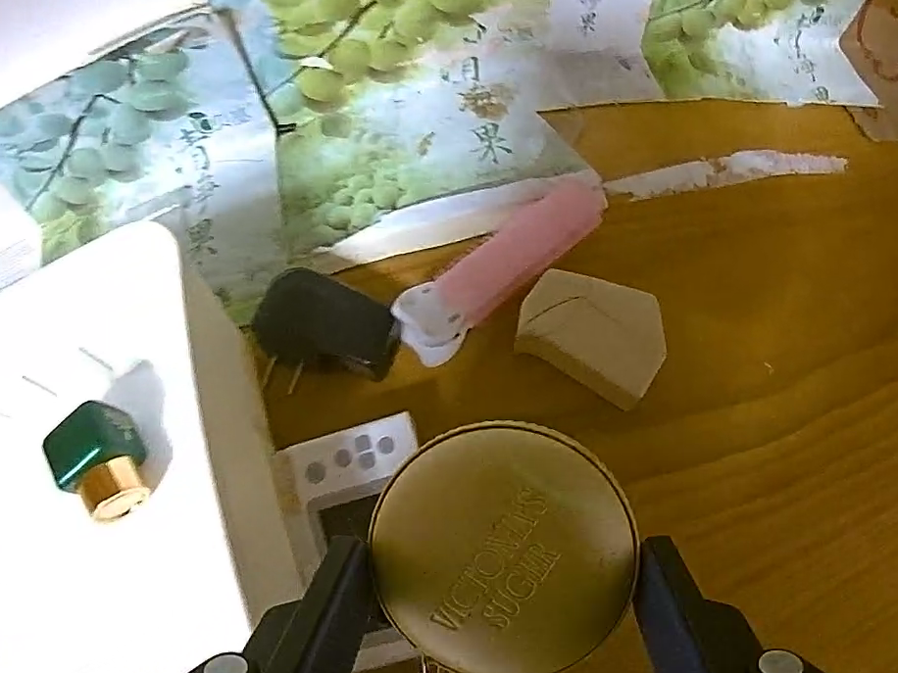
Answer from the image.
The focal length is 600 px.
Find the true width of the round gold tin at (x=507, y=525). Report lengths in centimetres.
5.1 cm
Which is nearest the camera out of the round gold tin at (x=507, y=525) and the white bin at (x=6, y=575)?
The round gold tin
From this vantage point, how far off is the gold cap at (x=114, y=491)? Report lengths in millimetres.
208 mm
